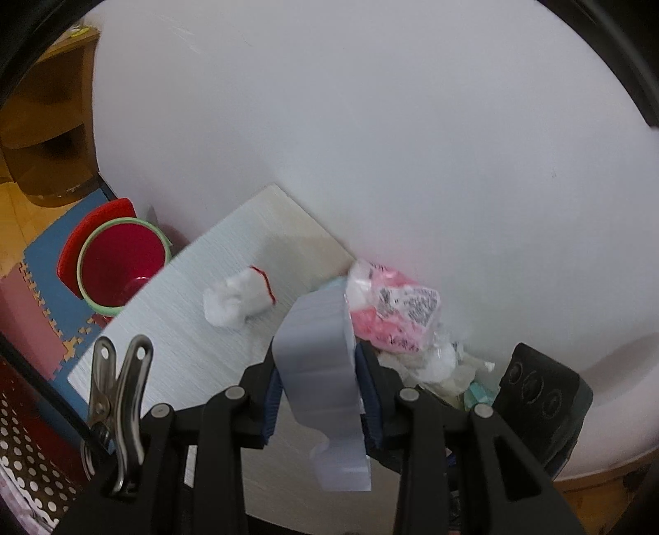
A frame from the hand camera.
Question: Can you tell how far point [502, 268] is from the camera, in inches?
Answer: 11.3 in.

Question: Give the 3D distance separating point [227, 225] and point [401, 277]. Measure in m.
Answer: 0.254 m.

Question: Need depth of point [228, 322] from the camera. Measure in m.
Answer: 0.260 m.

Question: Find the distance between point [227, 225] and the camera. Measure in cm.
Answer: 30.7 cm.

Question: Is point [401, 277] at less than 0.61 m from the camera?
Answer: Yes.

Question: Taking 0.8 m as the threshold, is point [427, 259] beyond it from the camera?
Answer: No.

